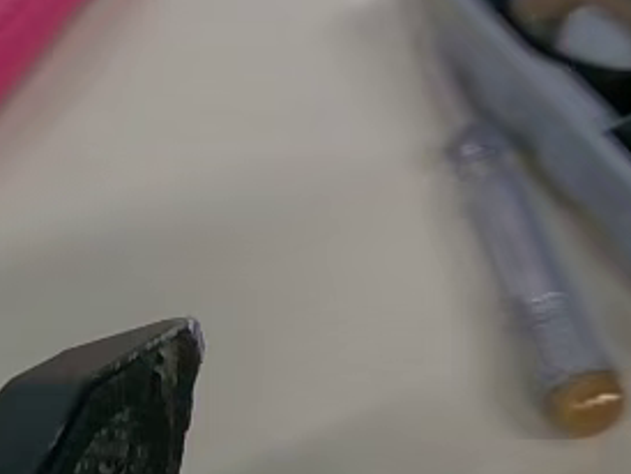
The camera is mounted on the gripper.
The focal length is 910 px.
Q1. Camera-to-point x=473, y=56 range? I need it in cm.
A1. 19.0 cm

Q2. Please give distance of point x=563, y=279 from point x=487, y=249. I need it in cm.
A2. 1.8 cm

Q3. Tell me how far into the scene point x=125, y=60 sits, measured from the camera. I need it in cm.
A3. 20.9 cm

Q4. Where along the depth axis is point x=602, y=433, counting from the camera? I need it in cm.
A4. 14.4 cm

